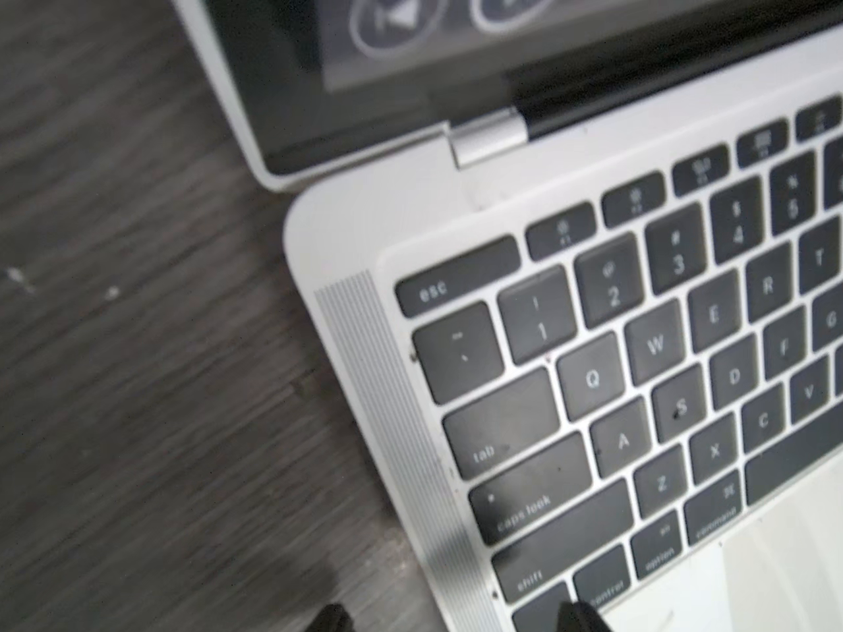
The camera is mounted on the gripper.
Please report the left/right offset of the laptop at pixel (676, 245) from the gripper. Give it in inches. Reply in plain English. Relative to the jaws, the side-to-side position of the laptop at pixel (676, 245) is 2.1 inches to the right.
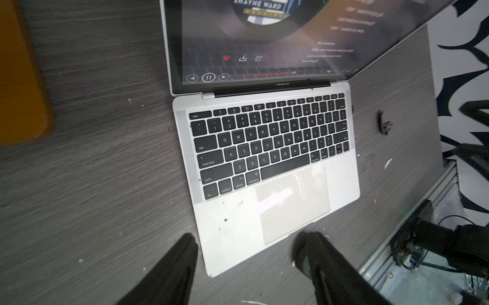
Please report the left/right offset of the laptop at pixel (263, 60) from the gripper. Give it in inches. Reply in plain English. Relative to the jaws, the side-to-side position of the laptop at pixel (263, 60) is 0.6 inches to the right.
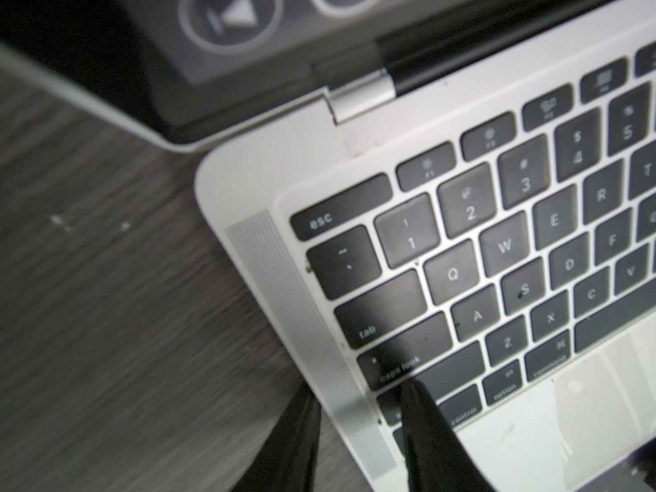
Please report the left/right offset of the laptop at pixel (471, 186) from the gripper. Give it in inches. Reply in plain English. Relative to the jaws, the side-to-side position of the laptop at pixel (471, 186) is 1.3 inches to the right.
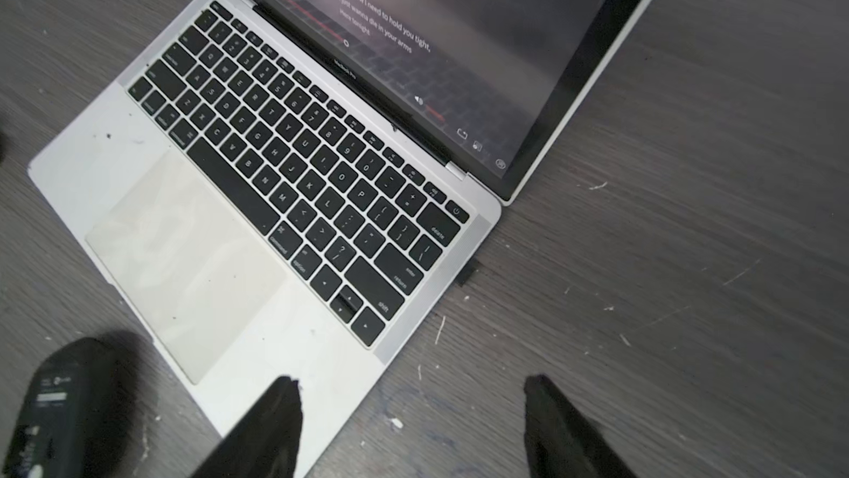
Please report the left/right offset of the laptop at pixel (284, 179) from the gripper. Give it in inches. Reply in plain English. Relative to the jaws, the side-to-side position of the laptop at pixel (284, 179) is 3.9 inches to the left.
